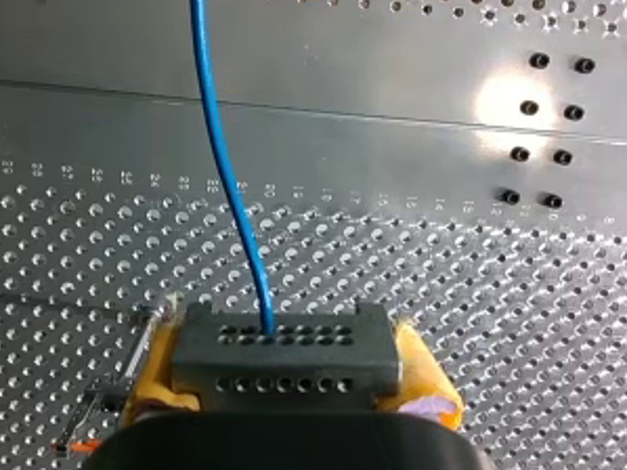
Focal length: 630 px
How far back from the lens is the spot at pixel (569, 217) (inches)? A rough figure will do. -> 18
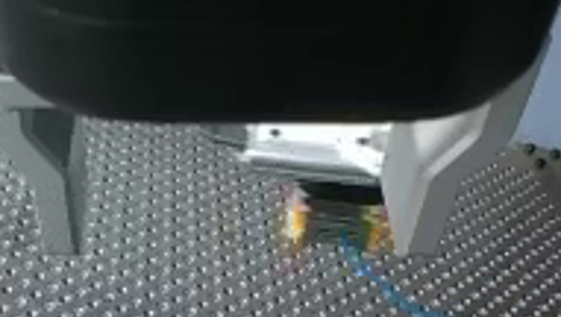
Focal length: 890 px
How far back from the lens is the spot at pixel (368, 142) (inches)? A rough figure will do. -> 19
